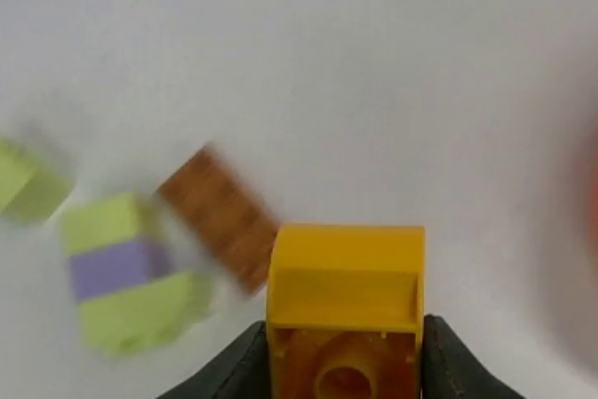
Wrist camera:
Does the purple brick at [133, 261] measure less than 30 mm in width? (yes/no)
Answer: yes
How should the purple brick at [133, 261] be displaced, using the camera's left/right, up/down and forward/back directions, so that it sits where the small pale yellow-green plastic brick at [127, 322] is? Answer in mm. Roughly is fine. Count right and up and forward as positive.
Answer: (-2, -24, -3)
